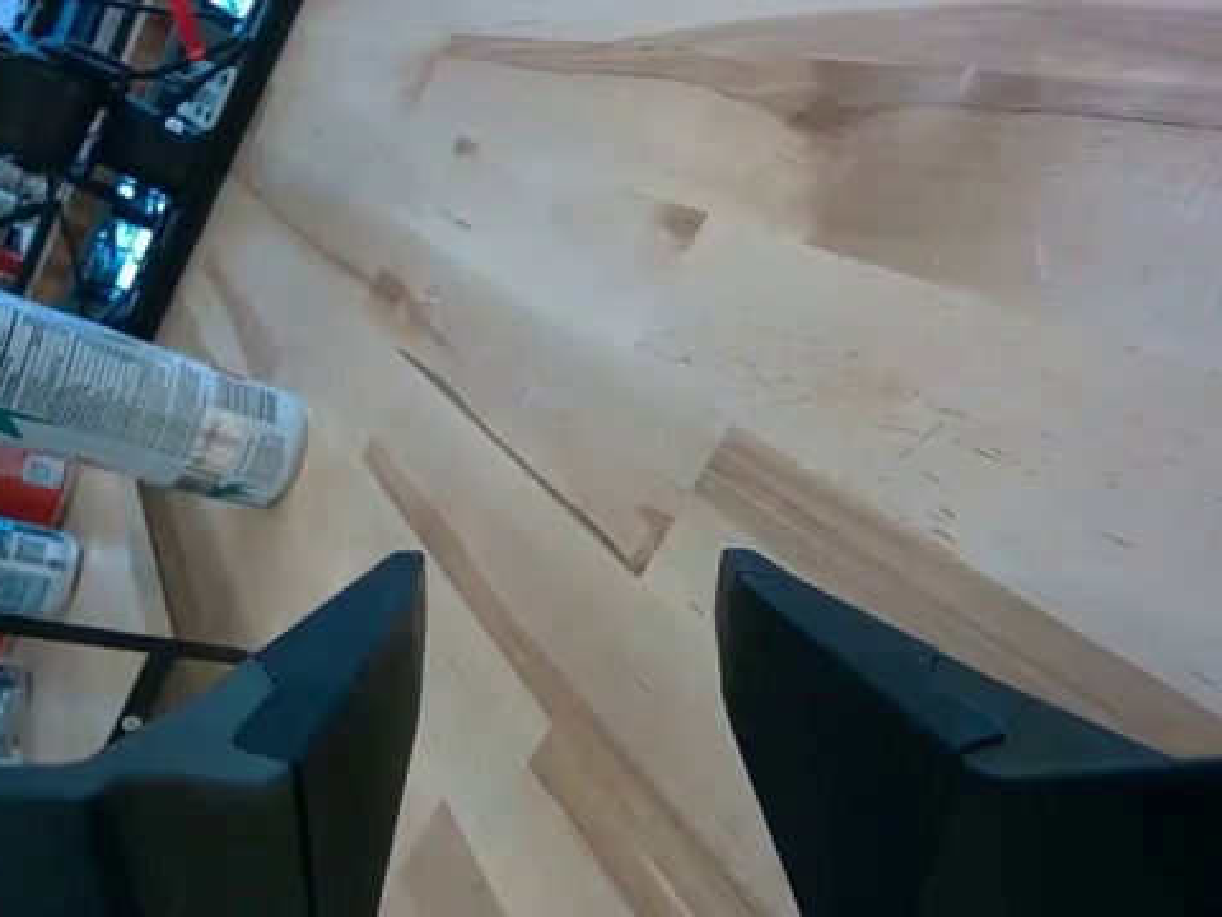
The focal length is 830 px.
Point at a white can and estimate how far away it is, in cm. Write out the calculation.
Location: (95, 396)
Edges: (82, 460), (125, 337)
Span in the image = sqrt((125 - 82)**2 + (460 - 337)**2) = 130 px
Real span ~ 5.2 cm
Depth = focal length * real span / span in the image = 830 * 5.2 / 130 = 33.2 cm
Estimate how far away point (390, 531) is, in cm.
30.6
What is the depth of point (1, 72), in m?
0.534
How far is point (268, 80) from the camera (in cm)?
64.5
